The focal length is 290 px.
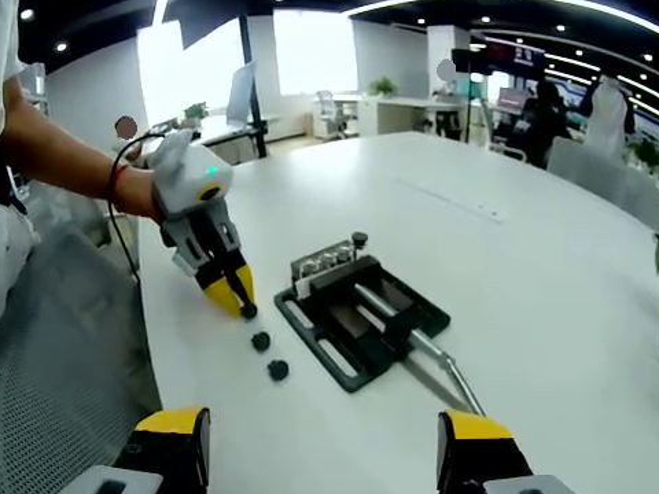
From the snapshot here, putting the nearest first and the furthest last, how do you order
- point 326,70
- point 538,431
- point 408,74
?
1. point 538,431
2. point 326,70
3. point 408,74

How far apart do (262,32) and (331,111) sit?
1698mm

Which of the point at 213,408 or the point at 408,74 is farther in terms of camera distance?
the point at 408,74

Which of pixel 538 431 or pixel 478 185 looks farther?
pixel 478 185

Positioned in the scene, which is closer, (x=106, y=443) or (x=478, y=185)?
(x=106, y=443)

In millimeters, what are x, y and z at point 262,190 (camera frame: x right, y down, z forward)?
(-150, -132, 648)

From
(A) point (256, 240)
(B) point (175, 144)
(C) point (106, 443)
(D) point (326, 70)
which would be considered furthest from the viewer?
(D) point (326, 70)

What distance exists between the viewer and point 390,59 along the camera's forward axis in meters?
4.427

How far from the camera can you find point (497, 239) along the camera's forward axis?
416 millimetres

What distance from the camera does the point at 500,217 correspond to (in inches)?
18.95

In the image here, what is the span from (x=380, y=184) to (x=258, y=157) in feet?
2.096

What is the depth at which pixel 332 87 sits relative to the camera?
432.1 centimetres

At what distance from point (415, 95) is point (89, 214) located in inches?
214.90

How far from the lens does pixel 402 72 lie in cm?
458.9

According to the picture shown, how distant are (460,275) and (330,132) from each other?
160.58 inches

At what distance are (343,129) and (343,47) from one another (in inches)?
64.71

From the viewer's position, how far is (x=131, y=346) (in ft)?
0.923

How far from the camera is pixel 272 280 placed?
0.366 meters

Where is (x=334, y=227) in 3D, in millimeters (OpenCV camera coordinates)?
(8, -32, 474)

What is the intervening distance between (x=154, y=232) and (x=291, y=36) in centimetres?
451.9

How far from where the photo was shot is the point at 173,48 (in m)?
2.952

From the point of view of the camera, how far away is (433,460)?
167mm

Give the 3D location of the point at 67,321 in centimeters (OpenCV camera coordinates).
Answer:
(-29.1, 7.6, 22.0)
